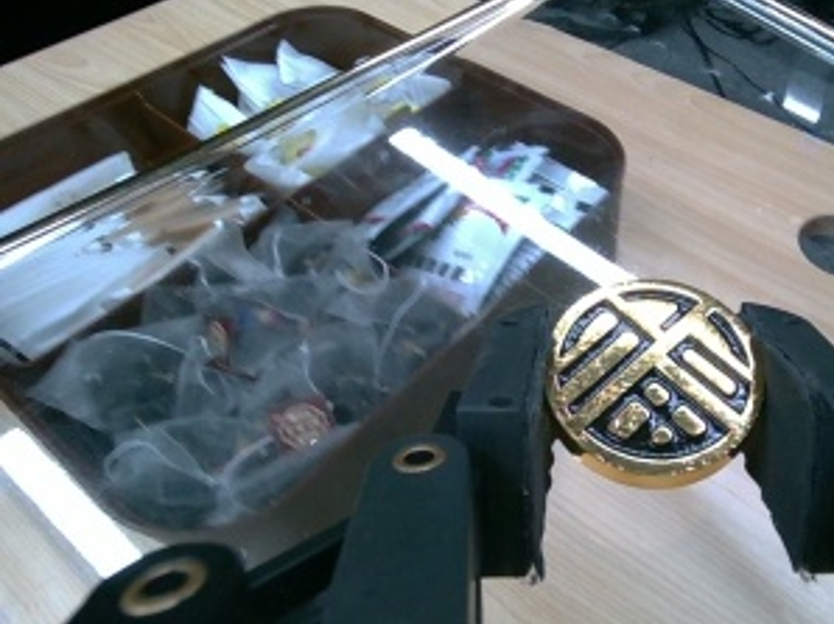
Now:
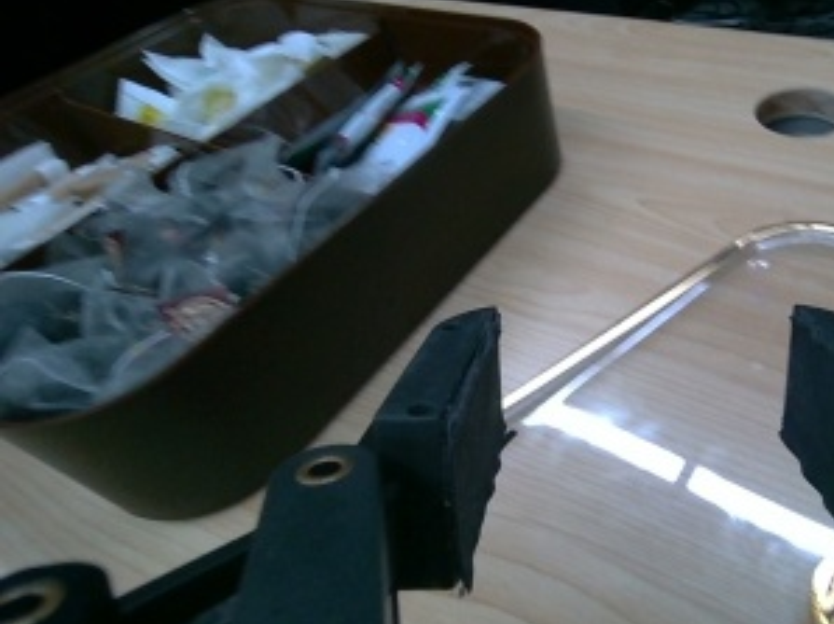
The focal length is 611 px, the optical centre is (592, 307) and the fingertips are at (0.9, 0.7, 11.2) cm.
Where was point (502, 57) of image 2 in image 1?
[580, 138]
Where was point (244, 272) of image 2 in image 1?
[336, 374]
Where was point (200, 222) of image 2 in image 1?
[300, 321]
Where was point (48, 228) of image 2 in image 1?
[145, 278]
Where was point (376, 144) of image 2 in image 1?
[453, 226]
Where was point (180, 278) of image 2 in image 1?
[284, 382]
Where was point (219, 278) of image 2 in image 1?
[315, 380]
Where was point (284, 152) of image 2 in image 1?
[370, 232]
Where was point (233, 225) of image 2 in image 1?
[326, 319]
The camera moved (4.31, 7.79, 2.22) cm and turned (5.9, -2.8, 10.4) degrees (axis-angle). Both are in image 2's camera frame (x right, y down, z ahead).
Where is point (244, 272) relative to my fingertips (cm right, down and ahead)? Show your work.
Same point in image 1: (336, 374)
Lens distortion: small
With the camera's turn undone = (336, 374) rotated by (-5.9, 2.8, -10.4) degrees = (387, 479)
Parallax in y = 479 − 272 = 207 px
Pixels from centre = 479 − 307 = 172 px
Depth = (focal length × move down − pixels from centre × move ahead) ÷ parallax = (611 × 7.79 − 172 × 2.22) ÷ 207 = (4759.69 − 381.84) ÷ 207 = 4377.85 ÷ 207 = 21.1 cm
Right of the camera = (x − centre x) × depth ÷ focal length = (244 − 592) × 21.1 ÷ 611 = -12.0 cm
Down from the camera = (y − centre y) × depth ÷ focal length = (272 − 307) × 21.1 ÷ 611 = -1.2 cm
Offset = (right, down, depth) − fingertips = (-12.0, -1.2, 21.1) − (0.9, 0.7, 11.2) = (-12.9, -1.9, 9.9) cm
Between the fingers? no
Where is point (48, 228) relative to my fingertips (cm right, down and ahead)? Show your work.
Same point in image 1: (145, 278)
Lens distortion: small
With the camera's turn undone = (145, 278) rotated by (-5.9, 2.8, -10.4) degrees = (194, 417)
Parallax in y = 417 − 228 = 189 px
Pixels from centre = 417 − 307 = 110 px
Depth = (focal length × move down − pixels from centre × move ahead) ÷ parallax = (611 × 7.79 − 110 × 2.22) ÷ 189 = (4759.69 − 244.2) ÷ 189 = 4515.49 ÷ 189 = 23.9 cm
Right of the camera ≈ -21.5 cm
Down from the camera ≈ -3.1 cm
Offset = (right, down, depth) − fingertips = (-21.5, -3.1, 23.9) − (0.9, 0.7, 11.2) = (-22.4, -3.8, 12.7) cm
Between the fingers? no
